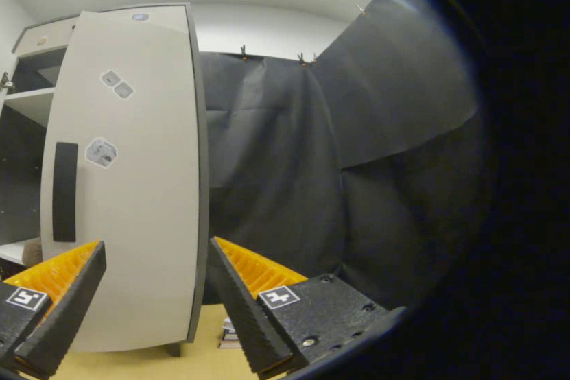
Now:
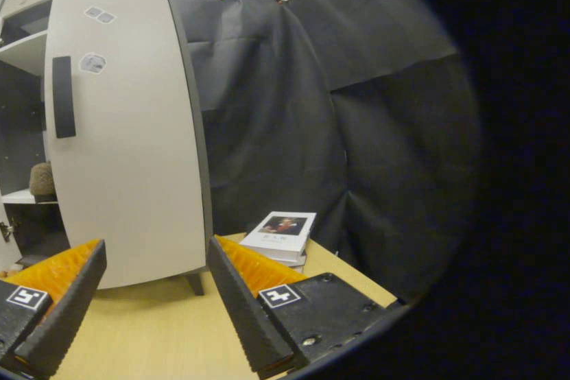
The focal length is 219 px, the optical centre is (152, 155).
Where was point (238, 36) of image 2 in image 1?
[257, 106]
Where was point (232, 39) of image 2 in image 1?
[251, 109]
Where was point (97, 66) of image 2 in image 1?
[105, 158]
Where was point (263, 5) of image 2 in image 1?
[287, 69]
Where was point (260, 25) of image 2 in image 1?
[281, 92]
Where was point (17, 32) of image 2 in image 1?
[32, 76]
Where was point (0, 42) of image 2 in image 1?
[10, 86]
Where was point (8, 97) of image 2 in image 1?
[11, 149]
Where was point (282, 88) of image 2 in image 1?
[294, 164]
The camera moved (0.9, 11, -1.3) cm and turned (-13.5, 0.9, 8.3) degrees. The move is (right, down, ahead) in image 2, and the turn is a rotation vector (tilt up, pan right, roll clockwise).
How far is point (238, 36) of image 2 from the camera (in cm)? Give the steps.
In image 1: (257, 106)
Lens distortion: too large to triangulate
Estimated depth: about 82.0 cm
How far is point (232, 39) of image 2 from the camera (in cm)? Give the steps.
In image 1: (251, 109)
Lens distortion: too large to triangulate
Estimated depth: about 82.4 cm
